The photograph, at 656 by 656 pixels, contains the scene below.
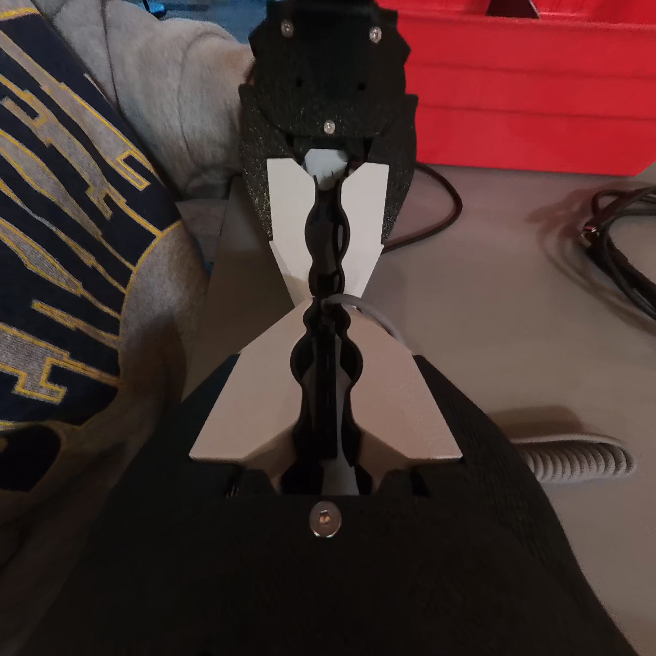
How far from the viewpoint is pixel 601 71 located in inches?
7.35

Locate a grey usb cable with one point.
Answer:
(372, 308)

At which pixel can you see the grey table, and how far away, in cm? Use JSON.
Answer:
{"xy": [497, 337], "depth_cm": 19.2}

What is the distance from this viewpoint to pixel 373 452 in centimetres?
6.9

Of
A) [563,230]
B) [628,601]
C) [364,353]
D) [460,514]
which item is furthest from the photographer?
[563,230]

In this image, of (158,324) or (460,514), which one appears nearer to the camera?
(460,514)

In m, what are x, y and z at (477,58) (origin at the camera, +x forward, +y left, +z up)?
(0.186, -0.101, 0.182)

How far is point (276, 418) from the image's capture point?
74 millimetres

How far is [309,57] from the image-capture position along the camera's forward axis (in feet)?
0.424

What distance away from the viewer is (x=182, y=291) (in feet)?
0.819

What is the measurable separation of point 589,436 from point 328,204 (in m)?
0.236

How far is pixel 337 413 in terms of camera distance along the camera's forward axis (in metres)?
0.169

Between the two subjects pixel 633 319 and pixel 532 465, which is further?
pixel 633 319

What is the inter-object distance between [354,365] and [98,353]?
0.179m

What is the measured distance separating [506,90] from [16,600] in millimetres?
509

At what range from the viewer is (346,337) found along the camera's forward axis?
106 millimetres

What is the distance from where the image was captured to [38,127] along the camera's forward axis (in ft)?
0.525

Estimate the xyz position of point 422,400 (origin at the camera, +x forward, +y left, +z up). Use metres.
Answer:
(0.079, -0.027, -0.021)

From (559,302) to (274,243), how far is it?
0.210m

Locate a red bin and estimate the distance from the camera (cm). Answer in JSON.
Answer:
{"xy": [532, 89], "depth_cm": 19.9}
